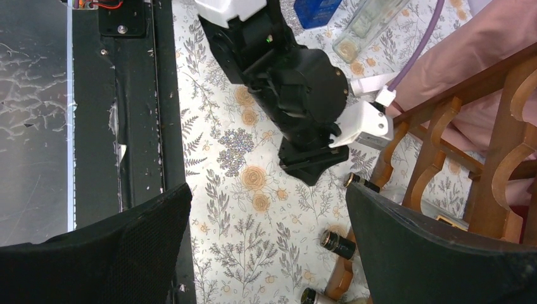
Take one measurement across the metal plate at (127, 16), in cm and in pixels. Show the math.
True size: about 7.1 cm
Edge pixels: (99, 19), (144, 19)
Size in pixels = 144 - 99 = 45 px
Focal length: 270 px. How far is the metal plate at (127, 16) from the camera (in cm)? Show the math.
Distance = focal length * true size / size in pixels = 270 * 7.1 / 45 = 42.6 cm
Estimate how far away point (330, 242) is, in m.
0.421
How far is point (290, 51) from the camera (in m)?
0.291
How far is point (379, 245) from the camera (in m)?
0.108
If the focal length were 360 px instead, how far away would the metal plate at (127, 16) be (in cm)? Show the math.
Distance = focal length * true size / size in pixels = 360 * 7.1 / 45 = 56.8 cm
